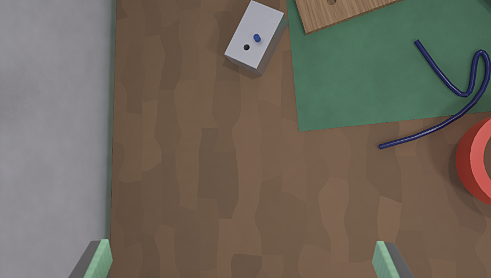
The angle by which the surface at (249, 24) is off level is 0°.
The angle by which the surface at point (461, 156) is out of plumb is 0°.
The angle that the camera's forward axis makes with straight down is 15°.
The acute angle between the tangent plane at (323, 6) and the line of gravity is 90°.
